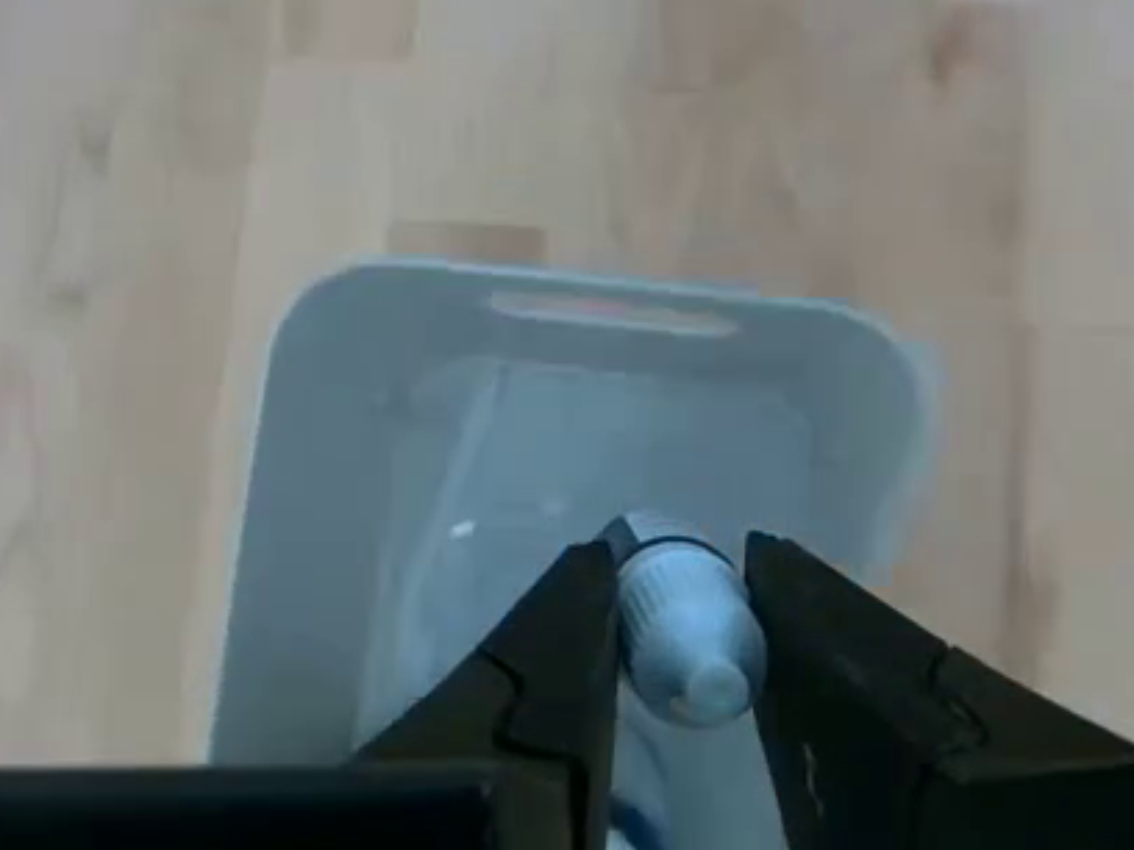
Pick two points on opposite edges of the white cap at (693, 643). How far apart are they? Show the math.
True size ≈ 1.9 cm
Opposite edges: (687, 543), (699, 726)
Size in the image = √((699 - 687)² + (726 - 543)²) = 183 px
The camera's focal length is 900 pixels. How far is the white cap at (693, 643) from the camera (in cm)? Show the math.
Depth = focal length · true size / size in the image = 900 · 1.9 / 183 = 9.3 cm
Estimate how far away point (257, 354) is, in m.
0.26
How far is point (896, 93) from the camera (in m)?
0.26
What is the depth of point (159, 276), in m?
0.27
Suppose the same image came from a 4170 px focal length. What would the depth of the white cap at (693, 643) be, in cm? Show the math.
Depth = focal length · true size / size in the image = 4170 · 1.9 / 183 = 43.3 cm
